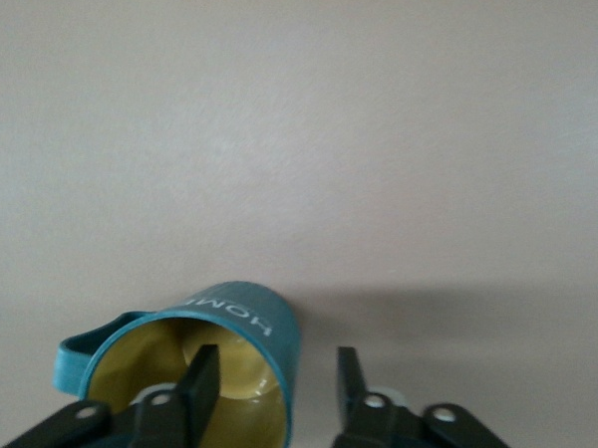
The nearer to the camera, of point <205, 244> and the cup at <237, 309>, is the cup at <237, 309>.
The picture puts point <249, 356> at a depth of 23.8 centimetres.
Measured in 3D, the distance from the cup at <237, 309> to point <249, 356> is 7.7 centimetres.
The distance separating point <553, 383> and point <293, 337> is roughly 16.3 centimetres.
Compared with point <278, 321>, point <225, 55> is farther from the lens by 4.7 centimetres.
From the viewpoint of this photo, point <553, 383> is 22.9 centimetres away.
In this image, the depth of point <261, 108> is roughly 24.2 centimetres.
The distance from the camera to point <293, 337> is 20.8 centimetres.
